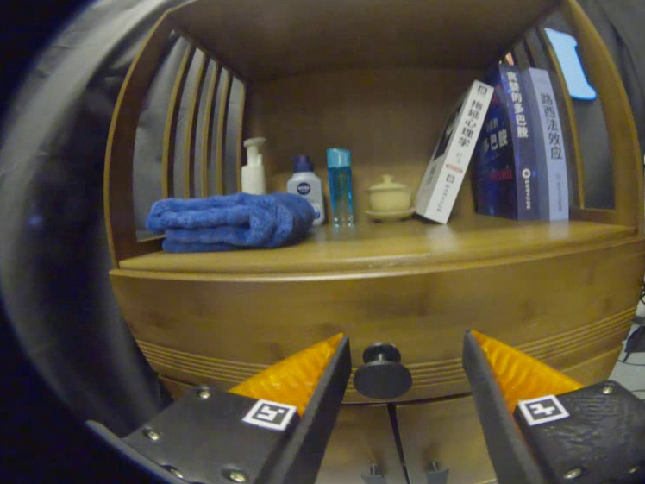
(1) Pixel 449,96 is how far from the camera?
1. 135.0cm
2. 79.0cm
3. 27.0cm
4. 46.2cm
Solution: 4
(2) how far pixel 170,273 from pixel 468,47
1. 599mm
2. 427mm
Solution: 1
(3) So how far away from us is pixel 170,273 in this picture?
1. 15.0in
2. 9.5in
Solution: 2
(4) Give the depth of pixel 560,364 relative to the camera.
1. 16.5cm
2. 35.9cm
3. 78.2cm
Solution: 1
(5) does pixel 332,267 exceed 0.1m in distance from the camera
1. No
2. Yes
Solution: 2
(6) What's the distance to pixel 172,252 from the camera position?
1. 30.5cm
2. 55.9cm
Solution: 1
